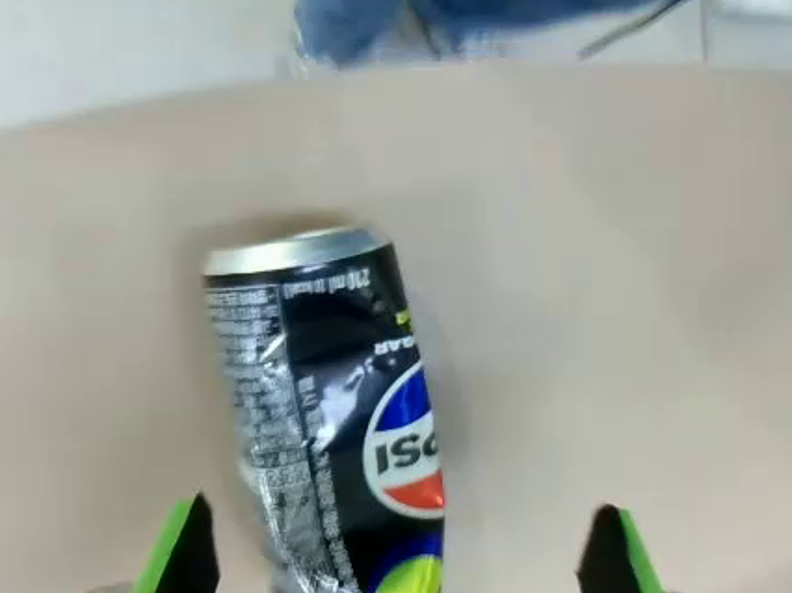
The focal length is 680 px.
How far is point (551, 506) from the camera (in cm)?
23.5
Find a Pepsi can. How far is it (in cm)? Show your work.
Location: (326, 432)
Edge pixels: (236, 460), (434, 418)
Size in pixels = sqrt((434 - 236)**2 + (460 - 418)**2) = 202 px
Real size ~ 5.5 cm
Depth = focal length * real size / size in pixels = 680 * 5.5 / 202 = 18.5 cm
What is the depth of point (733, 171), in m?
0.219
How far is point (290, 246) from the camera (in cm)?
16.1
